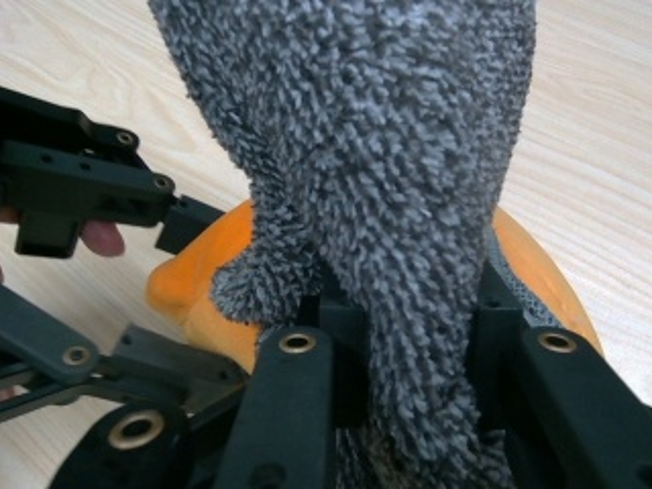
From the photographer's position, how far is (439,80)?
6.9 cm

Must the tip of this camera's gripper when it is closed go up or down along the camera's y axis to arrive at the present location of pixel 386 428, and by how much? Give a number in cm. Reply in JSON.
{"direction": "down", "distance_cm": 2.6}

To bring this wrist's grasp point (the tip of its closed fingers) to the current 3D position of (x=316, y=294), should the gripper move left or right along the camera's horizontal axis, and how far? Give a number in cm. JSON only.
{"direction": "left", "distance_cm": 2.0}

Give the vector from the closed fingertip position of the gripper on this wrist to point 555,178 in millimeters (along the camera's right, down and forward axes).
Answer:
(118, -46, 141)

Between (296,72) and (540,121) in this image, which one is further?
(540,121)

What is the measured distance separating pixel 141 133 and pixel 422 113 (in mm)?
268

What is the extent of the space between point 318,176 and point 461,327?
0.04 metres

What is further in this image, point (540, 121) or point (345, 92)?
point (540, 121)

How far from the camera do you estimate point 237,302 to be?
3.88 inches

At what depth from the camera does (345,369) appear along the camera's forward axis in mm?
79

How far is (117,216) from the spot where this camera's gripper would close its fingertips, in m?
0.12

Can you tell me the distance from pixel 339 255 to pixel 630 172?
254 mm

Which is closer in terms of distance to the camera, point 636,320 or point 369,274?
point 369,274

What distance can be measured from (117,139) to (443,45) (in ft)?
0.50

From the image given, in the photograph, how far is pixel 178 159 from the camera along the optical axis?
0.924 feet

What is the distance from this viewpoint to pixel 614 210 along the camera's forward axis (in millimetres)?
238

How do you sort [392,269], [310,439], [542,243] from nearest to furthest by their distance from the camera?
1. [310,439]
2. [392,269]
3. [542,243]

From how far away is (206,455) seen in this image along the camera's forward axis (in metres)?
0.07

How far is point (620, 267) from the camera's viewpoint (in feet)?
0.72

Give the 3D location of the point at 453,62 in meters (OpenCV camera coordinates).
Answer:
(0.021, -0.029, 0.070)

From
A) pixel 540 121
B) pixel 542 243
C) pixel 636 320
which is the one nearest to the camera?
pixel 636 320

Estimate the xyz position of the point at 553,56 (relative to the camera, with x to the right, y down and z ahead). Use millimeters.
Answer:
(166, -138, 310)

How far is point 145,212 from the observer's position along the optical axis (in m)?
0.17

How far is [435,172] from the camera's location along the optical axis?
7.0cm

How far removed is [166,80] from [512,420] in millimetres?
324

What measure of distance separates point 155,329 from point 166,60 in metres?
0.21

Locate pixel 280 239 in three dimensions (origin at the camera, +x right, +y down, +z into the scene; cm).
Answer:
(-0.9, -0.1, 9.2)
